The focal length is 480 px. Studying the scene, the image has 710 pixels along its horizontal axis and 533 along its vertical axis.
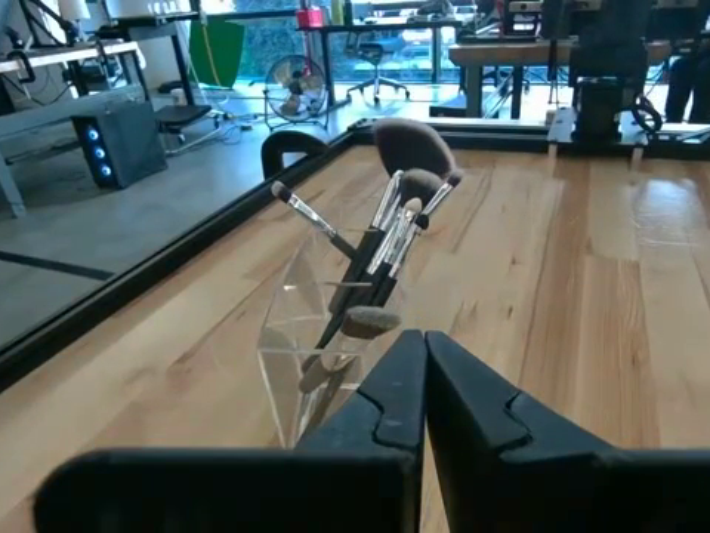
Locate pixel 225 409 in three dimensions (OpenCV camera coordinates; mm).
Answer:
(-81, 90, 306)

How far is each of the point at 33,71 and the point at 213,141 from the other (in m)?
1.449

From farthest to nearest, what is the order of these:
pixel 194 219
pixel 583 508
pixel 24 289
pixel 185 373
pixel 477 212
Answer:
pixel 194 219
pixel 24 289
pixel 477 212
pixel 185 373
pixel 583 508

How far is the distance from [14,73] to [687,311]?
384.2 centimetres

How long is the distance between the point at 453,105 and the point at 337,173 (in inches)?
79.81

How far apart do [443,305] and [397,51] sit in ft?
14.843

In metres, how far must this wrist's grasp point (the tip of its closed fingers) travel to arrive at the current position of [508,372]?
0.220

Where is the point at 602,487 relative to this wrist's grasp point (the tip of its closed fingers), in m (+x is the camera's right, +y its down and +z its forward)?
(0.003, -0.003, -0.073)

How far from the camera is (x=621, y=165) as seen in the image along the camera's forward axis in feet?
2.010

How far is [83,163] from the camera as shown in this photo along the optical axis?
12.821 ft

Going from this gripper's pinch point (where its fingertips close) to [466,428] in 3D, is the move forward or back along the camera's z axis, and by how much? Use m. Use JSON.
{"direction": "back", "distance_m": 0.038}

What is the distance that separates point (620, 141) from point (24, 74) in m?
3.551

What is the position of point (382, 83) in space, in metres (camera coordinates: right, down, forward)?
(0.264, -1.729, 4.541)

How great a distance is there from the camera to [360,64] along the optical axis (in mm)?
4564

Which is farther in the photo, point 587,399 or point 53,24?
point 53,24

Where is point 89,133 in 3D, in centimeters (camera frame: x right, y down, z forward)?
(-174.8, -87.3, 325.2)

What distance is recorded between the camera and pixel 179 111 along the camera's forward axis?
432.1 cm

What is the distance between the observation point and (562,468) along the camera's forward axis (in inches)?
1.67

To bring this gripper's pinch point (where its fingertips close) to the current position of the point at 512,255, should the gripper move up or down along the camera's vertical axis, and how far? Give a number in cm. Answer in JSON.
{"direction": "up", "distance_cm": 3.0}

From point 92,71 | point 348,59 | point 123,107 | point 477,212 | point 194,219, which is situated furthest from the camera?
point 348,59

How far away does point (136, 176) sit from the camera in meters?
3.466

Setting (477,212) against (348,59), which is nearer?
(477,212)

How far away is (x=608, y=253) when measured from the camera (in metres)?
0.421

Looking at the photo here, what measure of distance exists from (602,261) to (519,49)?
159.6cm

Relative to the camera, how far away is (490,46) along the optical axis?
71.02 inches

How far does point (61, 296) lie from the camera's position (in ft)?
7.036

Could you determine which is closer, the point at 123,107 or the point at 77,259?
the point at 77,259
